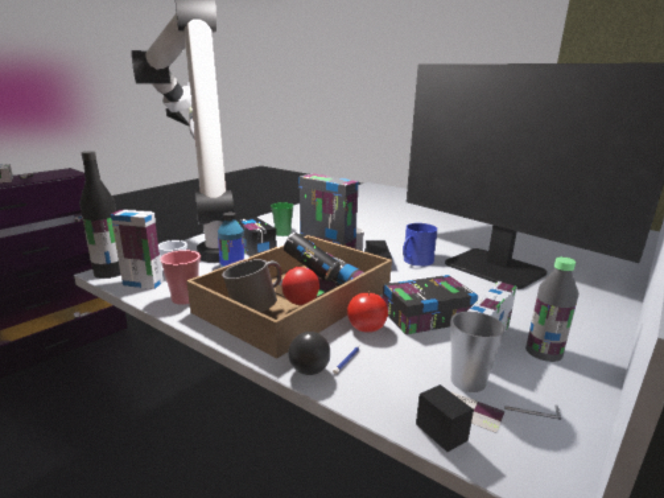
Say the depth of the can seen at column 312, row 256.
A) 59.6 cm
B) 100.6 cm
B
How far would I have to move to get from the can seen at column 312, row 256 to the box seen at column 258, row 235 in a straight line?
A) 27.6 cm
B) 40.5 cm
C) 59.6 cm
D) 18.8 cm
A
From where the camera is, is the spot at column 77, row 263 the more distant one compared to the box seen at column 258, row 235?
A) No
B) Yes
B
What's the distance to the spot at column 578, row 309 from the camera position?
A) 391.5 cm
B) 51.3 cm
C) 198.9 cm
D) 101.0 cm
D
Report the depth difference of the spot at column 515, row 279 with respect to the spot at column 255, row 338.
A) 17.3 cm
B) 51.5 cm
C) 88.8 cm
D) 29.9 cm
D
